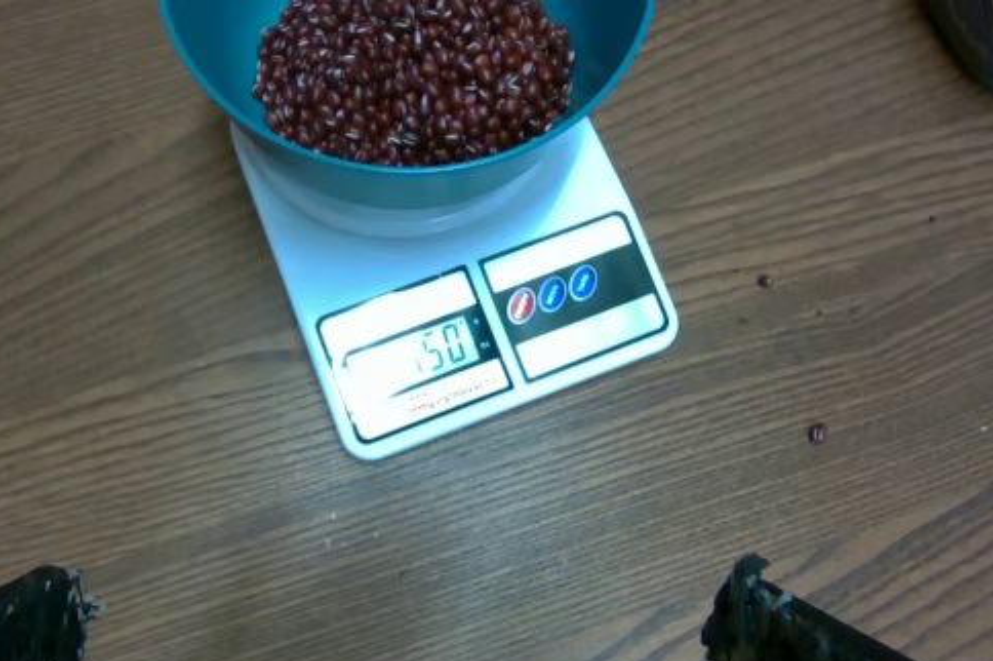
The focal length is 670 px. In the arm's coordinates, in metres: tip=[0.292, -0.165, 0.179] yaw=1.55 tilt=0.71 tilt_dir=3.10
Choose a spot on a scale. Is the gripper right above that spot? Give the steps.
Scale: pixel (483, 300)
Where the gripper would land: (393, 566)
Error right in the picture: about 0.036 m
Error up in the picture: about 0.109 m
Picture right, in the arm's axes = (cos(yaw), sin(yaw)) = (cos(1.55), sin(1.55)) = (0.021, 1.000)
Picture up, in the arm's axes = (-sin(yaw), cos(yaw)) = (-1.000, 0.021)
Move = error right * picture right + error up * picture up = 0.036 * (0.021, 1.000) + 0.109 * (-1.000, 0.021) = (-0.108, 0.038) m
Target = tip + move = (0.292, -0.165) + (-0.108, 0.038) = (0.184, -0.127) m
Distance to move = sqrt((-0.108)^2 + 0.038^2) = 0.114 m
Lined up (within 0.02 m)? 0.114 >= 0.02, so no
